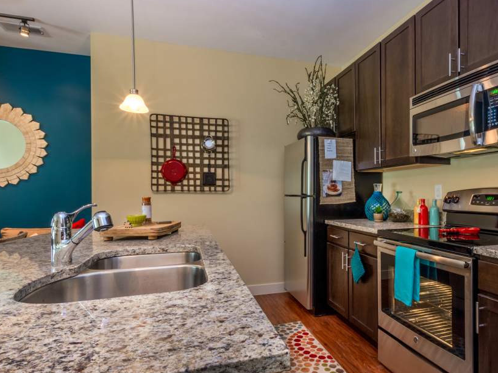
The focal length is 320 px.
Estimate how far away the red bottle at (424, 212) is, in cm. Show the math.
Edge pixels: (423, 198), (423, 226)
Physical span ≈ 21.2 cm
Span in the image = 226 - 198 = 28 px
Distance from the camera = focal length * physical span / span in the image = 320 * 21.2 / 28 = 242.3 cm
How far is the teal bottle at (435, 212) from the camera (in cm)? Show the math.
Edge pixels: (434, 199), (434, 226)
Physical span ≈ 20.5 cm
Span in the image = 226 - 199 = 27 px
Distance from the camera = focal length * physical span / span in the image = 320 * 20.5 / 27 = 243.0 cm
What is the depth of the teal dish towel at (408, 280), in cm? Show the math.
Edge pixels: (406, 247), (406, 306)
Physical span ≈ 33.3 cm
Span in the image = 306 - 247 = 59 px
Distance from the camera = focal length * physical span / span in the image = 320 * 33.3 / 59 = 180.6 cm
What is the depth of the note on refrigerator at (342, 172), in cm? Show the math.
Edge pixels: (342, 160), (342, 181)
Physical span ≈ 19.8 cm
Span in the image = 181 - 160 = 21 px
Distance from the camera = focal length * physical span / span in the image = 320 * 19.8 / 21 = 301.7 cm
